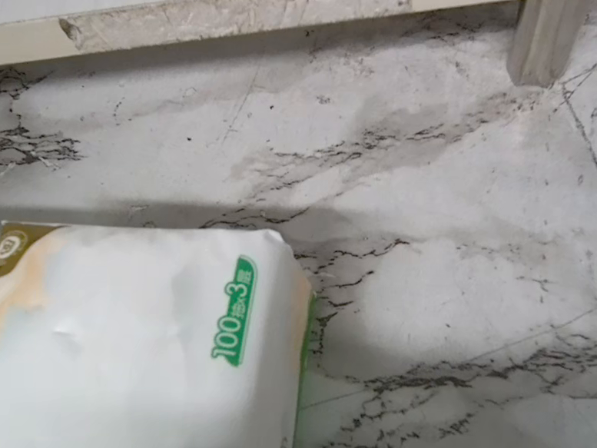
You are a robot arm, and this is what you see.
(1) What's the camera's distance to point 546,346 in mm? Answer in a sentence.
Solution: That's 166 mm.
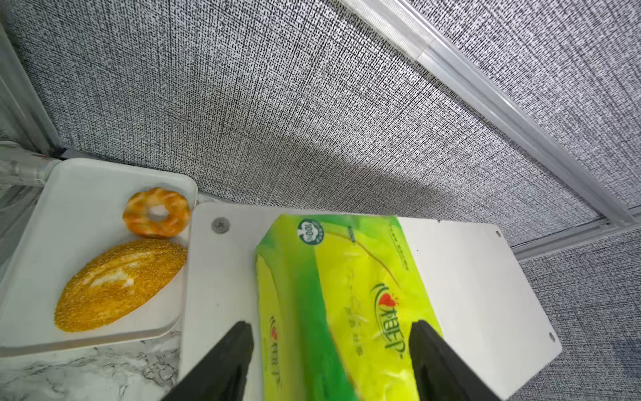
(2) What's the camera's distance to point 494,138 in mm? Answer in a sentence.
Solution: That's 440 mm.
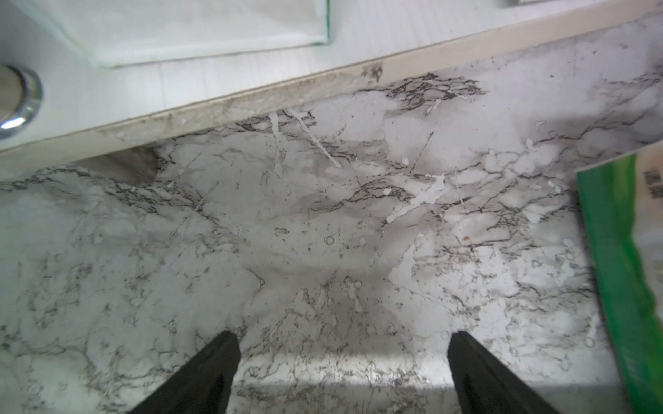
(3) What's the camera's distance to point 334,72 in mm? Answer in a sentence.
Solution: That's 93 mm.
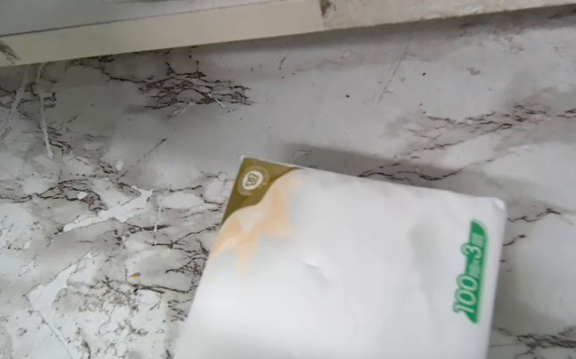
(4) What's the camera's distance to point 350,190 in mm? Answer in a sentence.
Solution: That's 135 mm.
